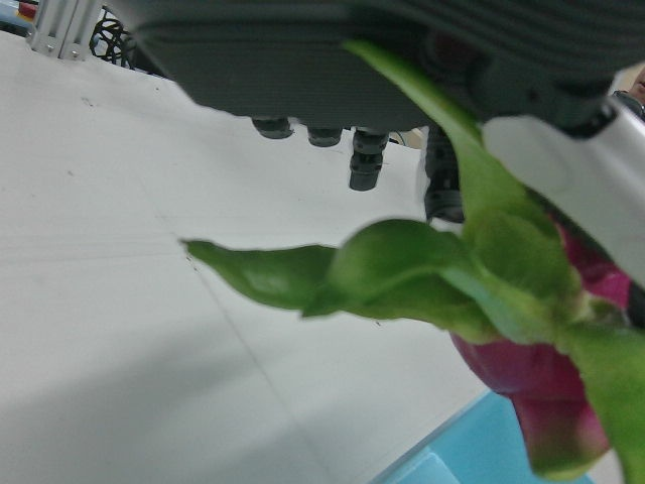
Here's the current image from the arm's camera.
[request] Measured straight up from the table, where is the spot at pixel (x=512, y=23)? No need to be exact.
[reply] 30 centimetres
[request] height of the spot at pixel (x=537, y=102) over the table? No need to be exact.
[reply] 29 centimetres
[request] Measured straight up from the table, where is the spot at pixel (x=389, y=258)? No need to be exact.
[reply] 25 centimetres
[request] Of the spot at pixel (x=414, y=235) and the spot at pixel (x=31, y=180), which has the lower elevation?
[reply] the spot at pixel (x=31, y=180)
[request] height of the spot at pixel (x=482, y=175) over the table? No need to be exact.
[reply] 27 centimetres
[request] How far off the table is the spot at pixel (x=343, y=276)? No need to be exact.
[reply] 24 centimetres
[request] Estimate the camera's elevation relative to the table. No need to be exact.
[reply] 29 centimetres
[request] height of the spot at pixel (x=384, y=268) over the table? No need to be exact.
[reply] 24 centimetres
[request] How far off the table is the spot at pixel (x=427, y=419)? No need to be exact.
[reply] 0 centimetres
